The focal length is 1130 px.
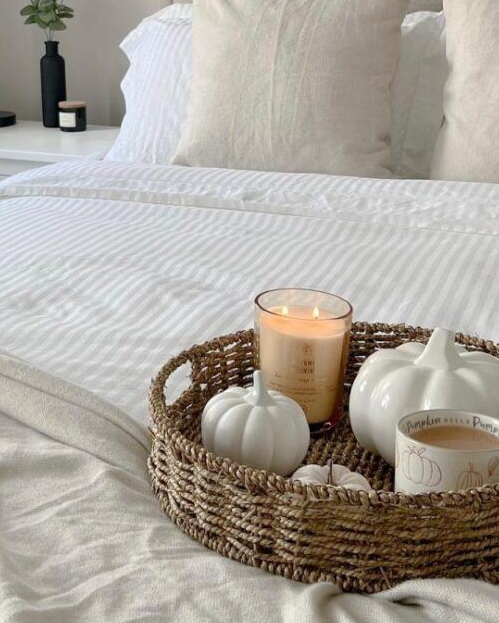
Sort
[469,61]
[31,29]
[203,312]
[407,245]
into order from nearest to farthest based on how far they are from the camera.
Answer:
[203,312]
[407,245]
[469,61]
[31,29]

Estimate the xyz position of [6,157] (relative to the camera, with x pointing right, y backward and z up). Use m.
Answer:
(-0.62, -2.87, 0.39)

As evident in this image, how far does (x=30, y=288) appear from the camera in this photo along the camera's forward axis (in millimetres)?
1613

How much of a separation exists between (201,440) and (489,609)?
32cm

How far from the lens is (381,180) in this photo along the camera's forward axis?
2125 mm

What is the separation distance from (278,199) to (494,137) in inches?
17.2

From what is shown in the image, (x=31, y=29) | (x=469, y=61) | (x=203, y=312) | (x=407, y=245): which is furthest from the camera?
(x=31, y=29)

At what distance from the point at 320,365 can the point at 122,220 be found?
915mm

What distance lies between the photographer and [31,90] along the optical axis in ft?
11.0

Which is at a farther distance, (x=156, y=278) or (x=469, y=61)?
(x=469, y=61)

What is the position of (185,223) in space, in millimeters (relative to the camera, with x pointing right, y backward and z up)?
(-110, -1952, 152)

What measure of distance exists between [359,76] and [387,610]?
61.5 inches

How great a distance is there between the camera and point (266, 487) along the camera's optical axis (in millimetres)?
899

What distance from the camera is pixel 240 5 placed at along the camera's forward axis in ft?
7.74

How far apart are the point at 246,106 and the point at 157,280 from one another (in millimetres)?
750

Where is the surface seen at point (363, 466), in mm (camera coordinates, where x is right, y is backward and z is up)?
(108, -1093, -146)

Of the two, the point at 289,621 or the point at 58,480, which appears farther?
the point at 58,480

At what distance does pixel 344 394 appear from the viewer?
1.20 metres

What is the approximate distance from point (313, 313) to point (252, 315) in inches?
13.2

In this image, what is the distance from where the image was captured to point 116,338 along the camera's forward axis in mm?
1413

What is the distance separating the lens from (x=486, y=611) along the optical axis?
32.9 inches

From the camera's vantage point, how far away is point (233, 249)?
5.87 ft
